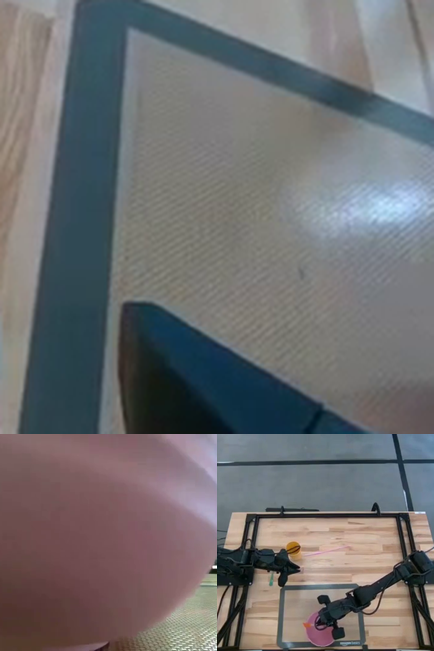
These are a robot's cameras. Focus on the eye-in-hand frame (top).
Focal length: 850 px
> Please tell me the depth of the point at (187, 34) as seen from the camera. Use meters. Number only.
0.433
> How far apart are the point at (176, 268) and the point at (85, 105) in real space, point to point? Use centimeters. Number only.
8.3
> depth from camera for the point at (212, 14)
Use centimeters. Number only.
45.7
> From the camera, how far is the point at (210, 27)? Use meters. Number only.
0.449
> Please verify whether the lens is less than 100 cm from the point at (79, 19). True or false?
true
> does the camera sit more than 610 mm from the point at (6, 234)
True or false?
false
